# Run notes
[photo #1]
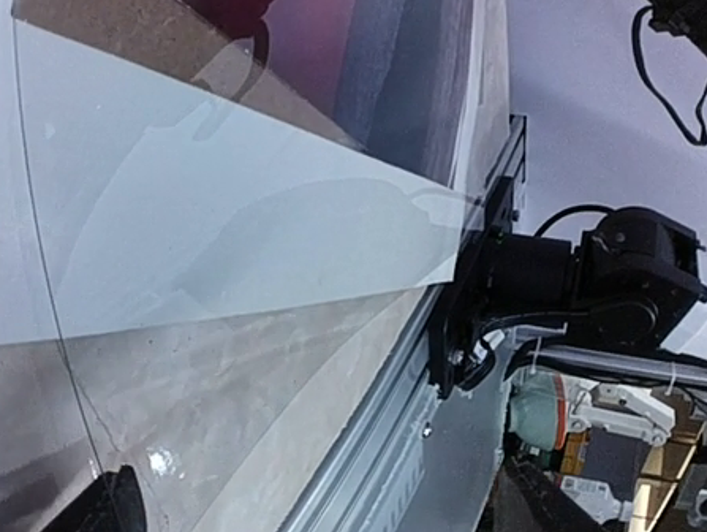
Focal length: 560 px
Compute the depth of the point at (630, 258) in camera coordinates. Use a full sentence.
In this image, the depth of the point at (630, 258) is roughly 313 mm.
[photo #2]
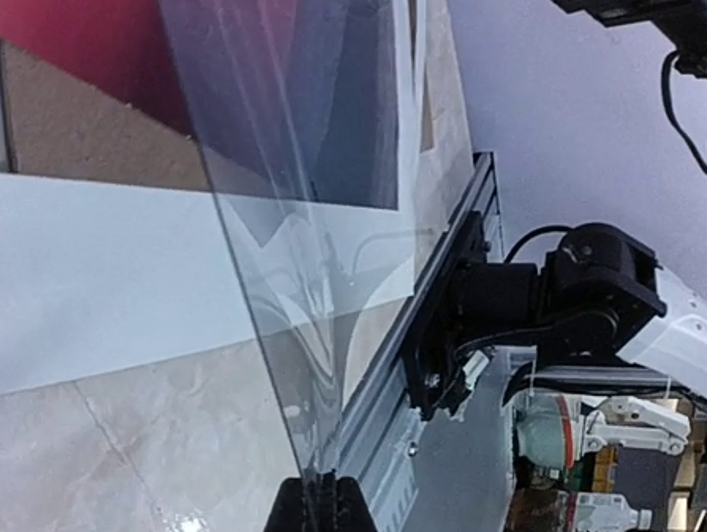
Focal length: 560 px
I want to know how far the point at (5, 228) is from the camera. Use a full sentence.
The camera sees the point at (5, 228) at a depth of 110 mm.
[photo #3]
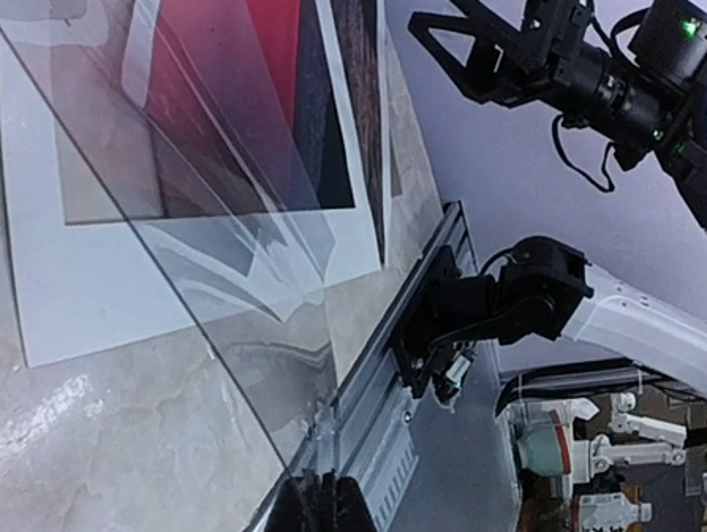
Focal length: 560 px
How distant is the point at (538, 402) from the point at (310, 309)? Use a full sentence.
The 3D distance between the point at (310, 309) and the point at (538, 402) comes to 633 mm.
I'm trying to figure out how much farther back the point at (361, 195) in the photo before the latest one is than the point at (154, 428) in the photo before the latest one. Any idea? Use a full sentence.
Depth-wise, the point at (361, 195) in the photo before the latest one exceeds the point at (154, 428) in the photo before the latest one by 122 mm.
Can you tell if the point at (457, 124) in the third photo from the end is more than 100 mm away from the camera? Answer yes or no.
yes
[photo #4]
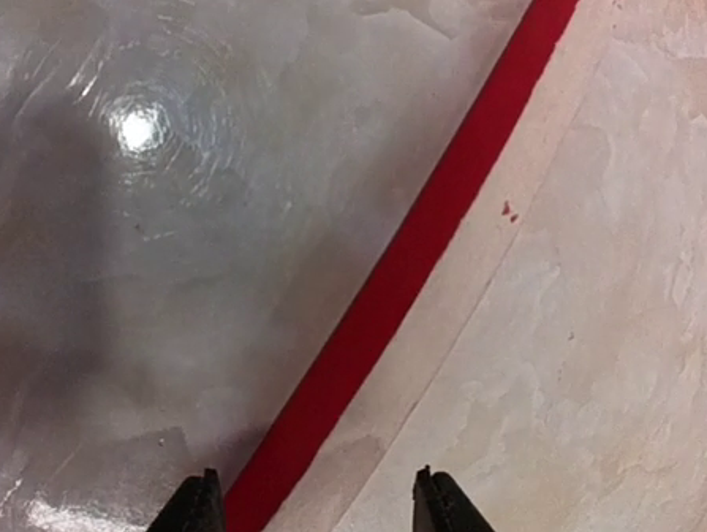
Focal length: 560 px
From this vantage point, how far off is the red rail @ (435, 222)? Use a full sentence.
The camera is separated from the red rail @ (435, 222) by 123 mm.
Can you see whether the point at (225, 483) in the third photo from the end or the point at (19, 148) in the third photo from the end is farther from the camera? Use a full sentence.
From the camera's viewpoint, the farther of the point at (225, 483) in the third photo from the end and the point at (19, 148) in the third photo from the end is the point at (225, 483) in the third photo from the end.
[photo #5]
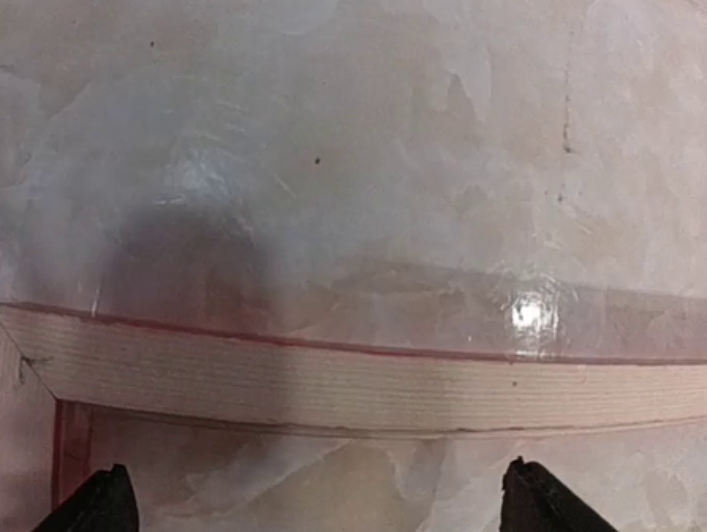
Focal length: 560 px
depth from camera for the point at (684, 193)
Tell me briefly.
The depth of the point at (684, 193) is 164 mm.
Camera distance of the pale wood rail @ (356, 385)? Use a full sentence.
The camera is separated from the pale wood rail @ (356, 385) by 107 mm.
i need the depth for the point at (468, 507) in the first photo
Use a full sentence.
The point at (468, 507) in the first photo lies at roughly 608 mm from the camera.
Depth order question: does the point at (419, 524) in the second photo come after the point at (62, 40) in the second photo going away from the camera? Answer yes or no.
yes
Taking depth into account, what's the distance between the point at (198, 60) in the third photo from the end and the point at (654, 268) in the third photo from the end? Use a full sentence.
The distance separating the point at (198, 60) in the third photo from the end and the point at (654, 268) in the third photo from the end is roughly 613 mm.
